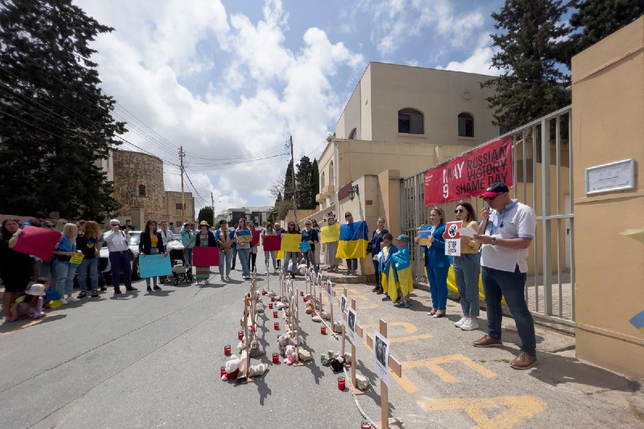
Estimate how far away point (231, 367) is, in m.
3.14
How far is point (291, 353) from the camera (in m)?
3.55
